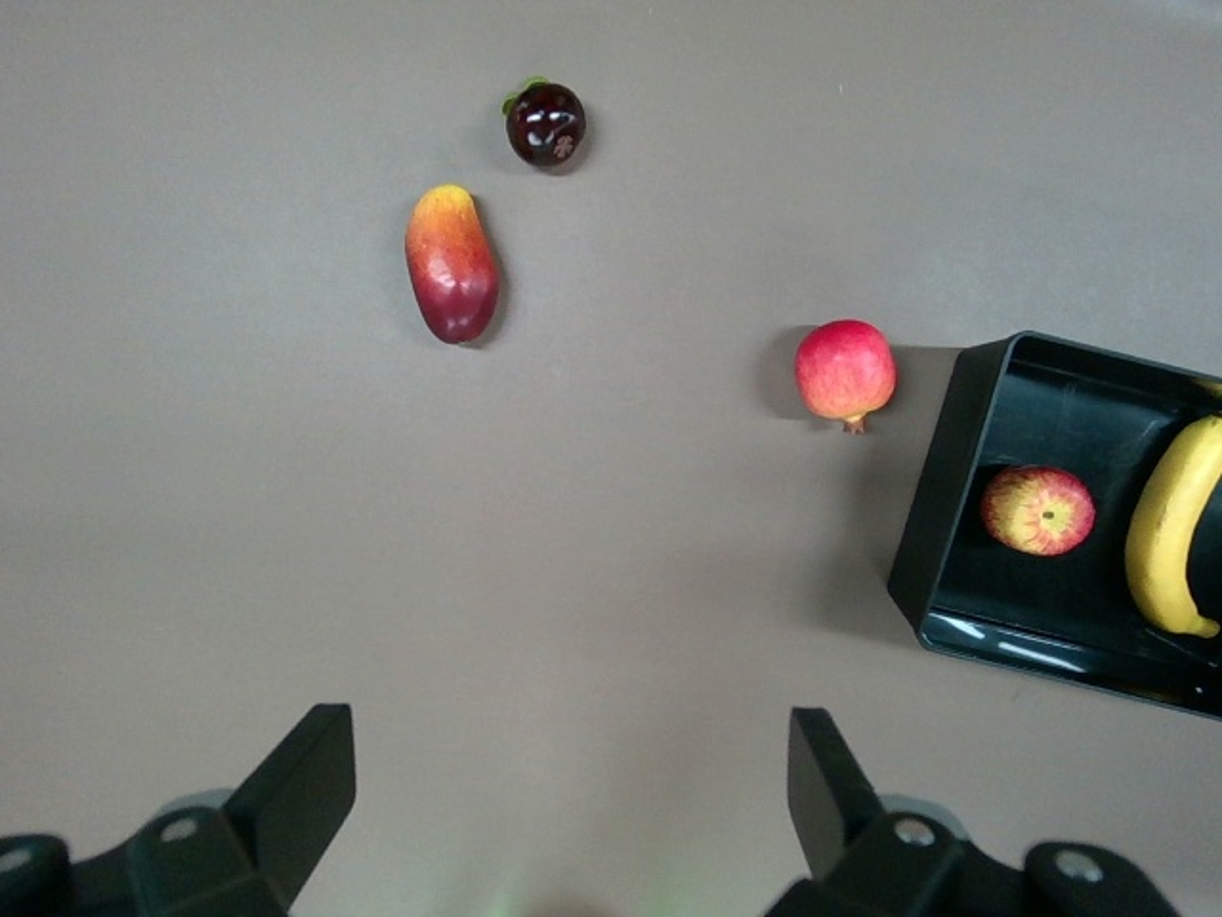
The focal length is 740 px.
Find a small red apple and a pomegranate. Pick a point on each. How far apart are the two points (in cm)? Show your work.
Small red apple: pixel (1037, 507), depth ≈ 56.4 cm
Pomegranate: pixel (842, 363), depth ≈ 55.1 cm
Offset in the image plane ≈ 18.8 cm
Depth offset = 56.4 − 55.1 = 1.3 cm
Total distance = √(offset in the image plane² + depth offset²) = √(18.8² + 1.3²) = 18.8 cm
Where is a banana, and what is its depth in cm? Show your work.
Pixel: (1186, 476)
Opposite edges: (1171, 630), (1174, 439)
Span in the image = √((1174 − 1171)² + (630 − 439)²) = 191 px
Real span ≈ 15.9 cm
Distance = focal length × real span ÷ span in the image = 740 × 15.9 ÷ 191 = 61.6 cm
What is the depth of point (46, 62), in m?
0.60
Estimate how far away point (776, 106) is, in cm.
58.8
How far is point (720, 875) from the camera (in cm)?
69.2
